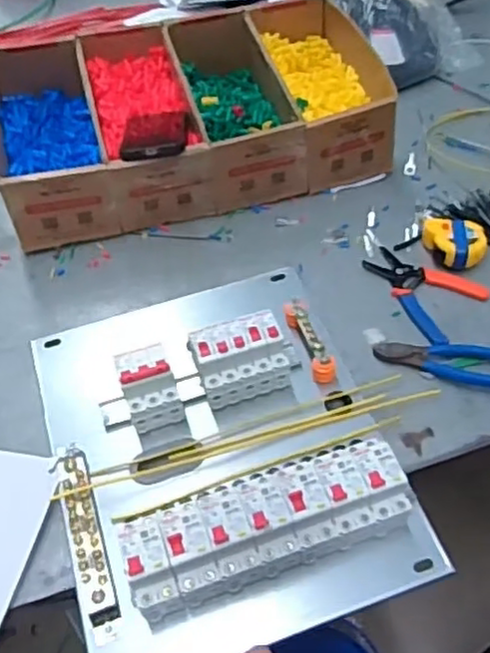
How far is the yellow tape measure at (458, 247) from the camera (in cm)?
87.5
